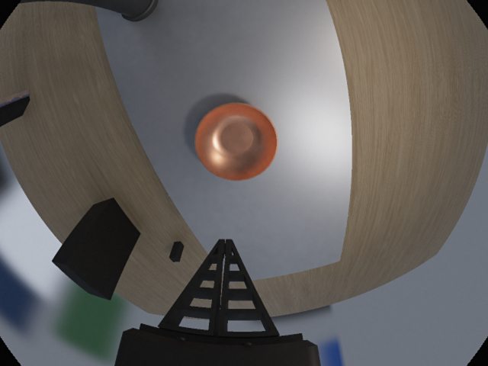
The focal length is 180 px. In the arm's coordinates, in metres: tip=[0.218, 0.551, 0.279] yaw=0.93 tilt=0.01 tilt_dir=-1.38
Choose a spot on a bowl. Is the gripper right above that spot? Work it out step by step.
Bowl: at (236, 141)
Spot straight below the gripper: (237, 136)
Error right in the picture ~ -0.002 m
Error up in the picture ~ -0.010 m
Picture right, in the arm's axes = (cos(yaw), sin(yaw)) = (cos(0.93), sin(0.93)) = (0.598, 0.802)
Picture up, in the arm's axes = (-sin(yaw), cos(yaw)) = (-0.802, 0.598)
Move = error right * picture right + error up * picture up = -0.002 * (0.598, 0.802) + (-0.010) * (-0.802, 0.598) = (0.007, -0.008) m
New position = tip + move = (0.218, 0.551) + (0.007, -0.008) = (0.225, 0.543) m
Length of the move = sqrt(0.007**2 + (-0.008)**2) = 0.011 m
Lined up (within 0.02 m)? 0.011 < 0.02, so yes
